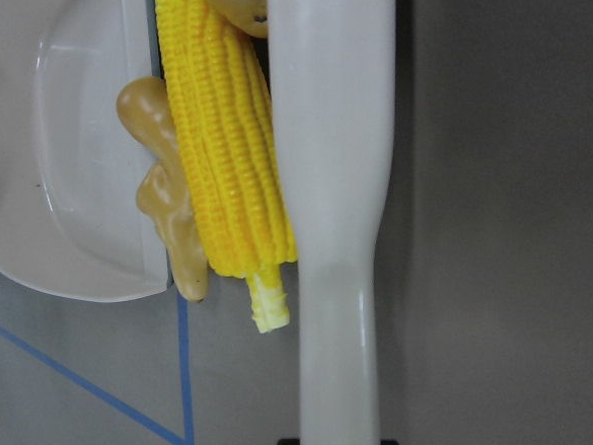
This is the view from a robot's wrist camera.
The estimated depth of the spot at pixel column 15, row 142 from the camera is 37 cm.
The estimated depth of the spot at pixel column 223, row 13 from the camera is 20 cm.
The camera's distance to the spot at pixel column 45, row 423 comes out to 51 cm.
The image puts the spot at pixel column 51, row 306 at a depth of 45 cm.
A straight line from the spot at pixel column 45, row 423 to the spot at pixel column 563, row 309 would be 53 cm long.
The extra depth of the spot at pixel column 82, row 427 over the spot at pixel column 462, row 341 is 25 cm.
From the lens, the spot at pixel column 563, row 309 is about 18 cm away.
